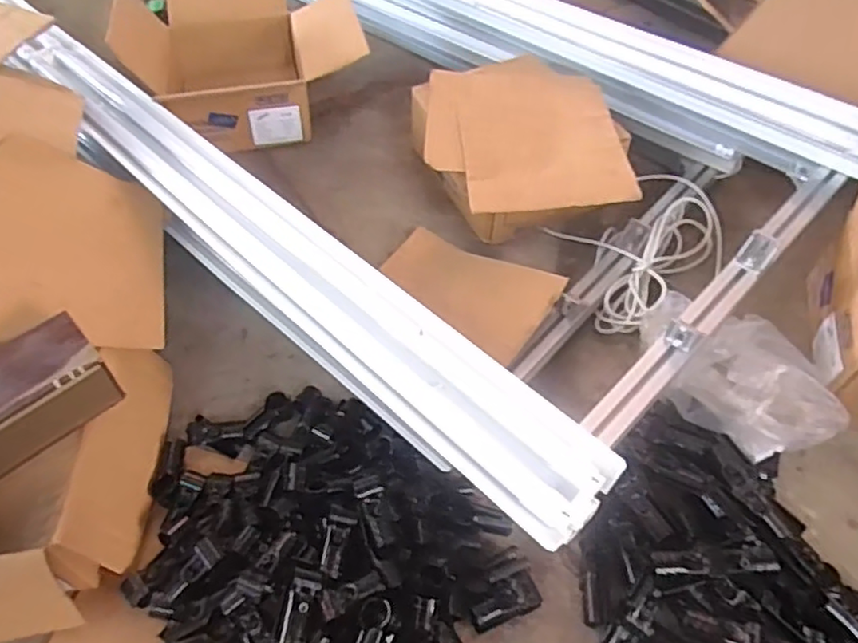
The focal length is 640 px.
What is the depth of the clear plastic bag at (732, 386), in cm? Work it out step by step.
Edge pixels: (669, 291), (821, 443)
Physical size ≈ 28.3 cm
Apparent size = √((821 − 669)² + (443 − 291)²) = 215 px
Distance = focal length × physical size / apparent size = 640 × 28.3 / 215 = 84.2 cm
